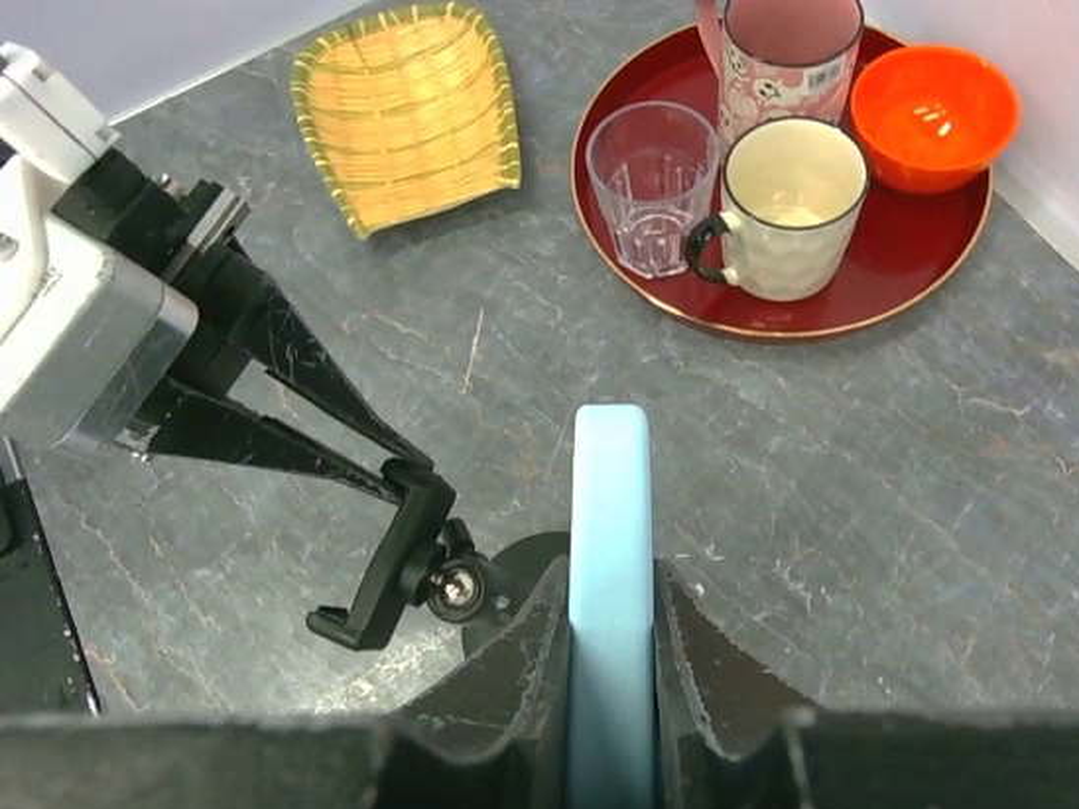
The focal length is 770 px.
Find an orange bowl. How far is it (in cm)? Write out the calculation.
Position in the image: (934, 107)
Opposite edges: (853, 119), (1018, 119)
Span in the image = 1018 - 853 = 165 px
Real span ~ 10.7 cm
Depth = focal length * real span / span in the image = 770 * 10.7 / 165 = 49.9 cm
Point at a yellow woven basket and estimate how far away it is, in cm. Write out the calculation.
Position in the image: (404, 109)
Opposite edges: (307, 146), (509, 79)
Span in the image = sqrt((509 - 307)**2 + (146 - 79)**2) = 213 px
Real span ~ 16.2 cm
Depth = focal length * real span / span in the image = 770 * 16.2 / 213 = 58.6 cm
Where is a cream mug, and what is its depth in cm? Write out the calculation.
Position in the image: (794, 172)
Opposite edges: (744, 289), (826, 123)
Span in the image = sqrt((826 - 744)**2 + (289 - 123)**2) = 185 px
Real span ~ 11.3 cm
Depth = focal length * real span / span in the image = 770 * 11.3 / 185 = 47.0 cm
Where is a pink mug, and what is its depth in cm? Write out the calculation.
Position in the image: (780, 54)
Opposite edges: (717, 73), (851, 73)
Span in the image = 851 - 717 = 134 px
Real span ~ 8.4 cm
Depth = focal length * real span / span in the image = 770 * 8.4 / 134 = 48.3 cm
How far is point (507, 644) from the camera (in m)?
0.102
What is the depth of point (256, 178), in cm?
61.5
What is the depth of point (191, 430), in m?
0.222
